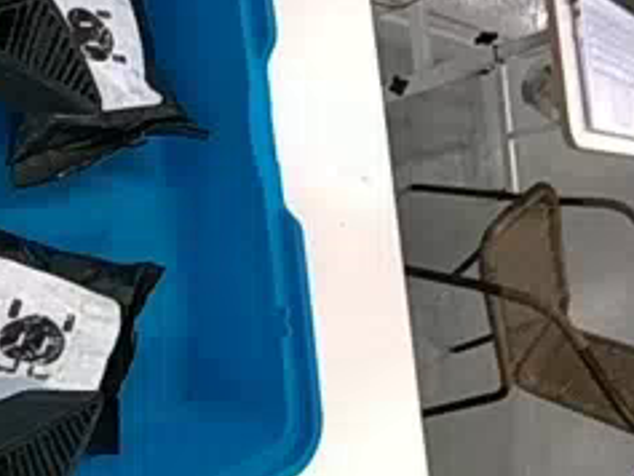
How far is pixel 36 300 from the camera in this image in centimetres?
22.1

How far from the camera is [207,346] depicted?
309mm

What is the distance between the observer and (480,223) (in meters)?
2.102

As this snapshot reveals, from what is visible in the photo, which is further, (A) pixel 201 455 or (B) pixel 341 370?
(B) pixel 341 370

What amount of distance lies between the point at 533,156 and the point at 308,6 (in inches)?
88.19

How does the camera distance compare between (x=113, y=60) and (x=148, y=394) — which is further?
(x=148, y=394)

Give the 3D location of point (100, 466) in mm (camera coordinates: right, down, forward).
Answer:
(-95, 100, 249)

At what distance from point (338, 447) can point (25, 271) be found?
0.846 ft

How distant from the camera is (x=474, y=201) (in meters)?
2.081

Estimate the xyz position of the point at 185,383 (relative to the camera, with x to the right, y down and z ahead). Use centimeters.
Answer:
(-7.1, 7.9, 31.1)

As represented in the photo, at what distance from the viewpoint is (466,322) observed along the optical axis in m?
2.002

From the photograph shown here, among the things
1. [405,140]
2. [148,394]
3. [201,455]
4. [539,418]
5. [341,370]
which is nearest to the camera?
[201,455]

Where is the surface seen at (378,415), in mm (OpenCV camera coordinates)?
(45, 133, 432)

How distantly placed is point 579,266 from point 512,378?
5.821 feet

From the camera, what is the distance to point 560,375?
53.08 inches

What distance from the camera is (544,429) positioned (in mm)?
2403

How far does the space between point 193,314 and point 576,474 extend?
2.740 meters

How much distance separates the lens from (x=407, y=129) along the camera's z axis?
1843 millimetres

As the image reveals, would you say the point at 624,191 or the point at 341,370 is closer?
the point at 341,370

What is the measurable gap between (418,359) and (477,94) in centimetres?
100.6

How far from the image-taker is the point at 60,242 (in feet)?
0.899

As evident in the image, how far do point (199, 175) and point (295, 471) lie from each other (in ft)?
0.504

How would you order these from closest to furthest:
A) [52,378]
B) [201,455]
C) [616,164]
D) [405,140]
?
[52,378], [201,455], [405,140], [616,164]
